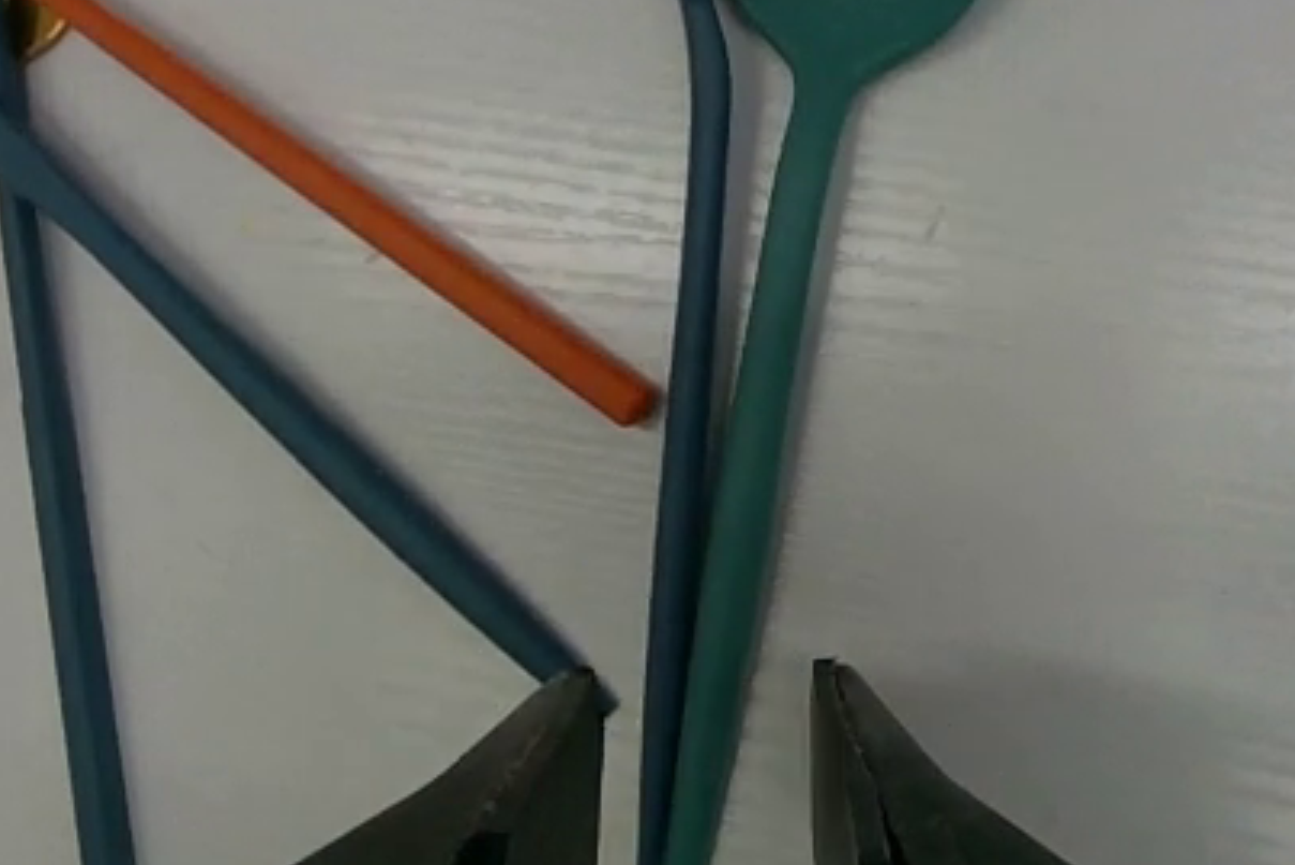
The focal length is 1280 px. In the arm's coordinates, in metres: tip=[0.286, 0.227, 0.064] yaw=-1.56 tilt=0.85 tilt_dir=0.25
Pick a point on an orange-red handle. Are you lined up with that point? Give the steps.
Orange-red handle: pixel (445, 265)
Going straight down, the gripper lands at: (779, 649)
Error right in the picture ≈ -0.047 m
Error up in the picture ≈ 0.057 m
Picture right, in the arm's axes = (cos(yaw), sin(yaw)) = (cos(-1.56), sin(-1.56)) = (0.011, -1.000)
Picture up, in the arm's axes = (-sin(yaw), cos(yaw)) = (1.000, 0.011)
Move = error right · picture right + error up · picture up = -0.047 · (0.011, -1.000) + 0.057 · (1.000, 0.011) = (0.056, 0.048) m
Target = tip + move = (0.286, 0.227) + (0.056, 0.048) = (0.342, 0.275) m
Length of the move = √(0.056² + 0.048²) = 0.074 m
Lined up (within 0.02 m)? 0.074 ≥ 0.02, so no
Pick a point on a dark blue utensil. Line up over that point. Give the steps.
Dark blue utensil: pixel (689, 406)
Going straight down, the gripper lands at: (779, 649)
Error right in the picture ≈ -0.012 m
Error up in the picture ≈ 0.035 m
Picture right, in the arm's axes = (cos(yaw), sin(yaw)) = (cos(-1.56), sin(-1.56)) = (0.011, -1.000)
Picture up, in the arm's axes = (-sin(yaw), cos(yaw)) = (1.000, 0.011)
Move = error right · picture right + error up · picture up = -0.012 · (0.011, -1.000) + 0.035 · (1.000, 0.011) = (0.035, 0.012) m
Target = tip + move = (0.286, 0.227) + (0.035, 0.012) = (0.321, 0.239) m
Length of the move = √(0.035² + 0.012²) = 0.037 m
Already lined up (within 0.02 m)? 0.037 ≥ 0.02, so no
